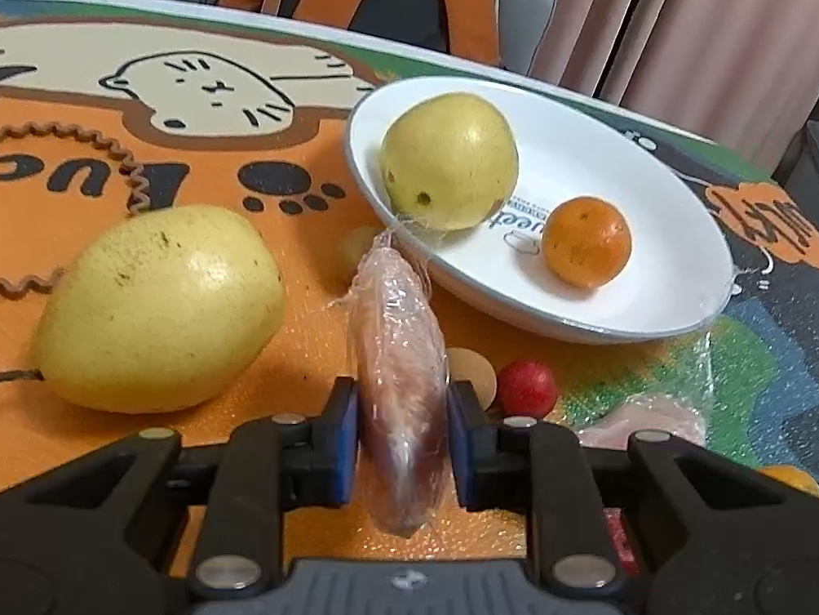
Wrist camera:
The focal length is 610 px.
Which direction, right or left, gets the yellow pear at 451,149 over to the white plate at 673,285? -> right
Would you say the yellow pear at 451,149 is narrower than 3 cm? Yes or no? -> no
Starting at the yellow pear at 451,149 in the picture, would you move down or up to reach the white plate at 673,285? -> down
